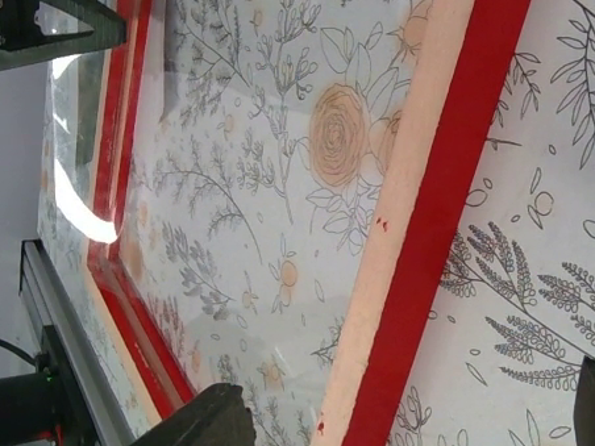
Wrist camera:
1. Point 145,334 vs point 109,433: is the first one nearer the camera?
Yes.
2. Point 541,4 vs point 366,209: is the first one nearer the camera?
Yes.
3. Point 375,167 vs point 448,383: is the first one nearer the camera?
No.
